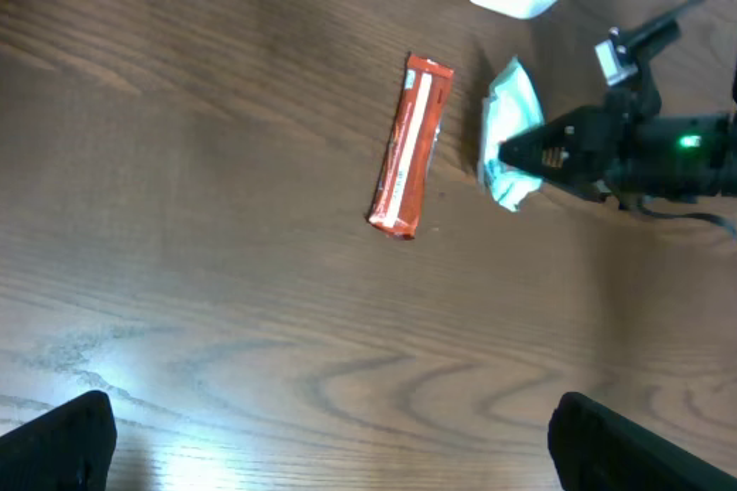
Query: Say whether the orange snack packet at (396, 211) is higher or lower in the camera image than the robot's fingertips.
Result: In the camera image, the orange snack packet at (396, 211) appears higher than the robot's fingertips.
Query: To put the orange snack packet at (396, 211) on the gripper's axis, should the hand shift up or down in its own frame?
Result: The gripper should go down.
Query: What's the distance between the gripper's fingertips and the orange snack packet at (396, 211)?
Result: Roughly 36.1 cm.
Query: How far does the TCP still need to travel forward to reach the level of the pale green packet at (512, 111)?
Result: Something like 37.0 cm.
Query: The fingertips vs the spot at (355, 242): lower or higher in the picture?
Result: The fingertips are lower in the picture.
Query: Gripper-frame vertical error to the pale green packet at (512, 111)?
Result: A correction of 0.6 cm up.
